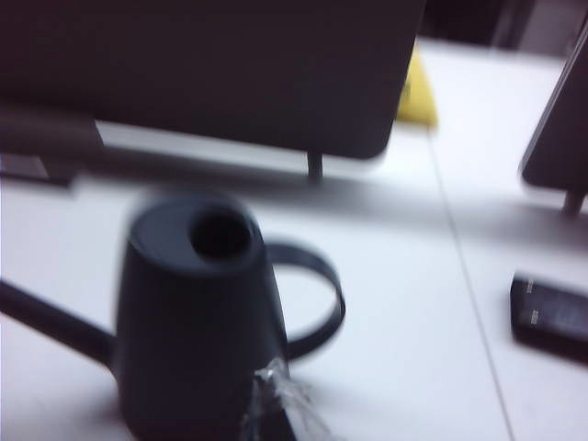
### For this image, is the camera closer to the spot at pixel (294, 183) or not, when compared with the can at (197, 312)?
No.

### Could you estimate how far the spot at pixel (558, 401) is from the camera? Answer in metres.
0.398

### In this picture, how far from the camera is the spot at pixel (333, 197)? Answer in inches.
24.4

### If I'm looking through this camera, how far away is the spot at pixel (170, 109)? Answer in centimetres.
59.9

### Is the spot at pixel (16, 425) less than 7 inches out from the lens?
No.

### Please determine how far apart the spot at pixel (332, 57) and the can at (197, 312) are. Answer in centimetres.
39.1

